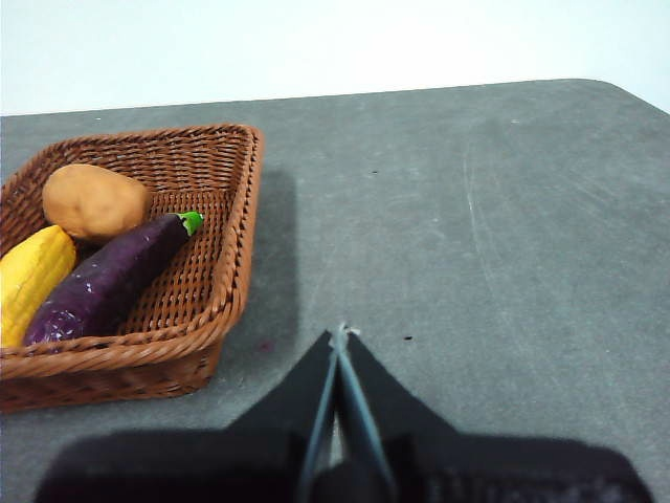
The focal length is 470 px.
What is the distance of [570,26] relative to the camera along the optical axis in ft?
2.236

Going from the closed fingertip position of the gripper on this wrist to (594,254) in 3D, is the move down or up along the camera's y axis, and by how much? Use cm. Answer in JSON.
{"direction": "up", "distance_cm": 2.3}

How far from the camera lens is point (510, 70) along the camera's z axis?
716 mm

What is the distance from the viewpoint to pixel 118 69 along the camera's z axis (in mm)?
678

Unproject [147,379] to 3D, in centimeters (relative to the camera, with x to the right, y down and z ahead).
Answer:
(-10.0, 6.6, 24.1)

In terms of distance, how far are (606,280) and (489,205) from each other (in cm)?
12.4

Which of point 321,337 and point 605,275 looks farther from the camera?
point 605,275

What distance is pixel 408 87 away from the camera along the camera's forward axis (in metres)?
0.722

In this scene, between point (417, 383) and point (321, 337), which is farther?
point (417, 383)

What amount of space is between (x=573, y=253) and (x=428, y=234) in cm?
11.0

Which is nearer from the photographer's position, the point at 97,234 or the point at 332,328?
the point at 332,328

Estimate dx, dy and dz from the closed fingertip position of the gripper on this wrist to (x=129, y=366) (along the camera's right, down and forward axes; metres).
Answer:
(-0.096, 0.027, 0.080)

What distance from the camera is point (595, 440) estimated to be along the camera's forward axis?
0.231 metres

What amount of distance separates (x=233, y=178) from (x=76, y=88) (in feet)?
1.367

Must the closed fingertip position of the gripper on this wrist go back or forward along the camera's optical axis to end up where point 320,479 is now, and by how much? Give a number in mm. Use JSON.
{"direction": "back", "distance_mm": 42}

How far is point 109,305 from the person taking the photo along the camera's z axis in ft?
0.893

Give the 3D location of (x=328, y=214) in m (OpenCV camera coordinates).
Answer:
(-0.014, -0.032, 0.429)

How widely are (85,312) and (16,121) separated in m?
0.595

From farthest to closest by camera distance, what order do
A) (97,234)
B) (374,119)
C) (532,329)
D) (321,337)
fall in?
(374,119)
(97,234)
(532,329)
(321,337)

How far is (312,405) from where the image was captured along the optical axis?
0.284 ft

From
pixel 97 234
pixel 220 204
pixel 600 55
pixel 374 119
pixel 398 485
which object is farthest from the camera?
pixel 600 55

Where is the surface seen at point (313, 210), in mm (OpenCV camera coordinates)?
(-28, -37, 436)

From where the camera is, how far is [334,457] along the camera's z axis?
0.220m

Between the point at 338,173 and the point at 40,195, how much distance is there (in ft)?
0.882

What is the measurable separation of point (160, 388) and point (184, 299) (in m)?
0.081

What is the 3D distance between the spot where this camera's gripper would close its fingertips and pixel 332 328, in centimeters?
17.3

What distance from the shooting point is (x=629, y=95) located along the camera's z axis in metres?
0.661
